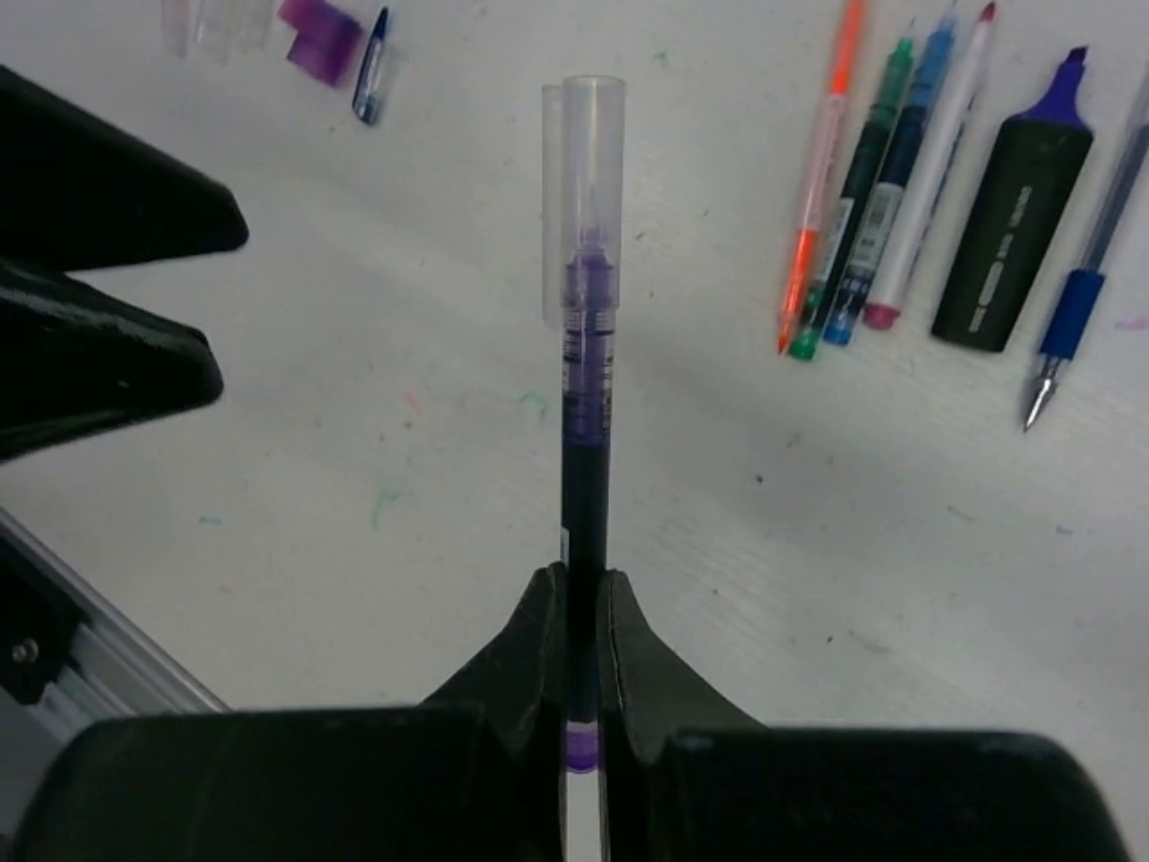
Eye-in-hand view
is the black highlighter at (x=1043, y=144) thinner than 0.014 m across No
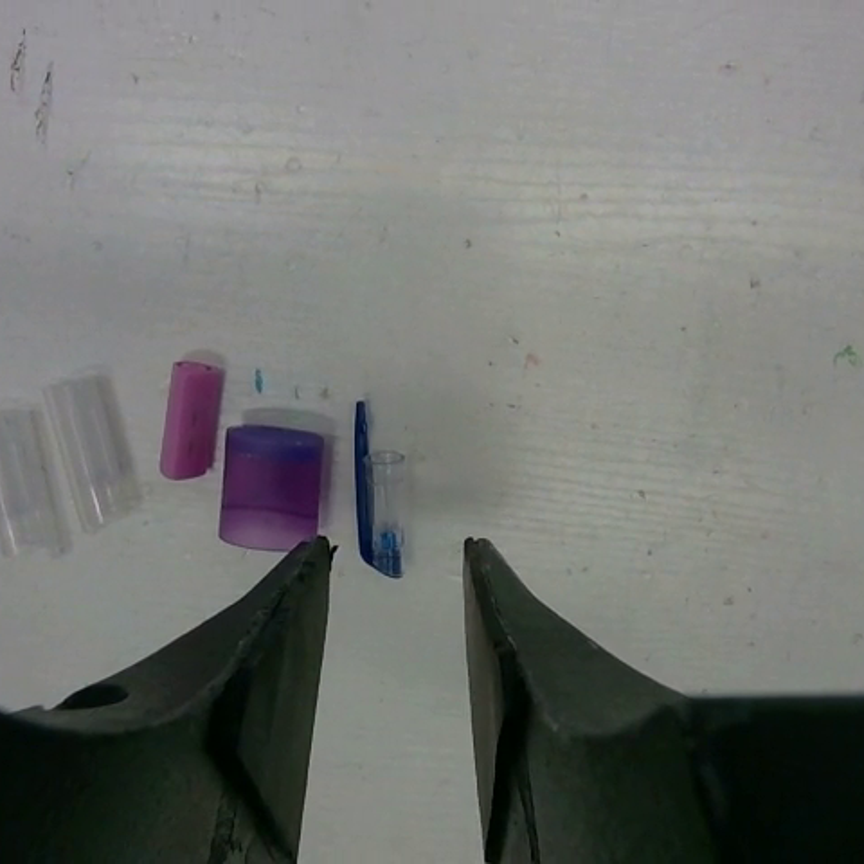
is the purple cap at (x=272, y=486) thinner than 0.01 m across No
